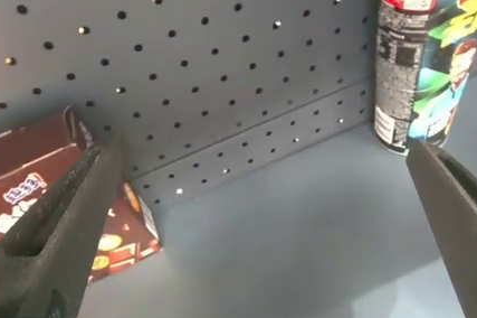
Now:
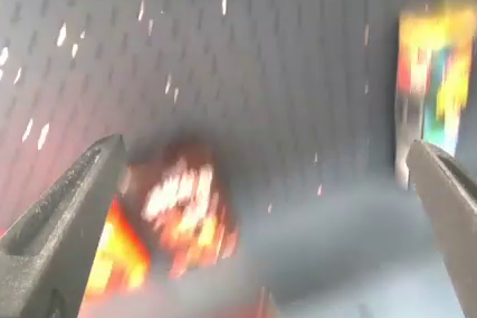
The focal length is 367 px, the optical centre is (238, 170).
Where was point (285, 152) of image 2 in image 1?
[217, 125]
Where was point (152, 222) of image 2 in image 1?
hidden
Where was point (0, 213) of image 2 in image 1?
out of view
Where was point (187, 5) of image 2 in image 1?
out of view
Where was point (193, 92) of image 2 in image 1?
[44, 48]
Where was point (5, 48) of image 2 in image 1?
out of view
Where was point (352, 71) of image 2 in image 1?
out of view
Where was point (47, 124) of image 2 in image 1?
out of view
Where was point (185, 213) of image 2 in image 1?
hidden
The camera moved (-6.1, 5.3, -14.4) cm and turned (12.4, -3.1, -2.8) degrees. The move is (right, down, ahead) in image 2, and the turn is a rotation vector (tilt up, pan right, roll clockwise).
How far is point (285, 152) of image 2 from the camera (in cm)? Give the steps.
Match in image 1: (217, 125)
Lens distortion: small
Without the rotation = (217, 125) rotated by (-12.4, 3.1, 2.8) degrees = (237, 204)
Disparity in y = 204 - 152 = 52 px
Pixels from centre = 204 - 170 = 34 px
Depth = (focal length × move down - pixels from centre × move ahead) / disparity = (367 × 5.3 - 34 × (-14.4)) / 52 = (1945.1 - (-489.6)) / 52 = 2434.7 / 52 = 46.8 cm
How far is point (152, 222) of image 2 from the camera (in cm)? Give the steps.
Match in image 1: hidden, so can't triangulate
Depth by eye ≈ 40.7 cm
